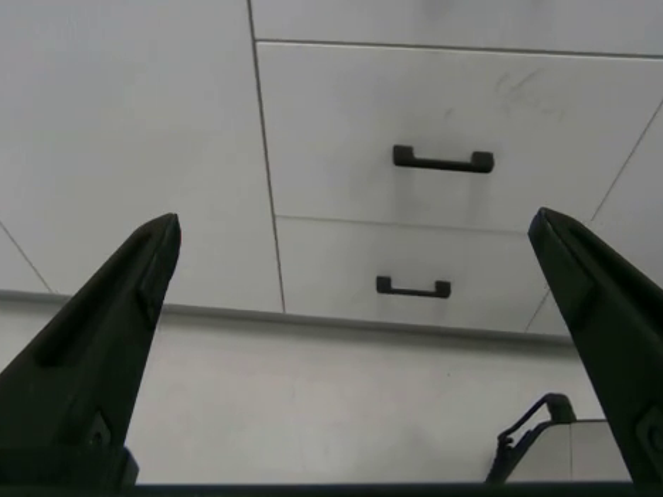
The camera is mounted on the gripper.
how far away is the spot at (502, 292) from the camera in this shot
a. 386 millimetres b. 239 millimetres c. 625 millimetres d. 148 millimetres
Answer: c.
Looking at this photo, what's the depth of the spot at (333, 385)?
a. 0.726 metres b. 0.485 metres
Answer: a.
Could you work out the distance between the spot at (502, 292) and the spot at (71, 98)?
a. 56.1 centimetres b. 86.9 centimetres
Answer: a.
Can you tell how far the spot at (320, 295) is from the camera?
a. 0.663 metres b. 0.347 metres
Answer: a.
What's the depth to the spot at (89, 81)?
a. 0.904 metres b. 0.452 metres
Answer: b.
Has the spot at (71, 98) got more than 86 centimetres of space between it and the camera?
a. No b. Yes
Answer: a.
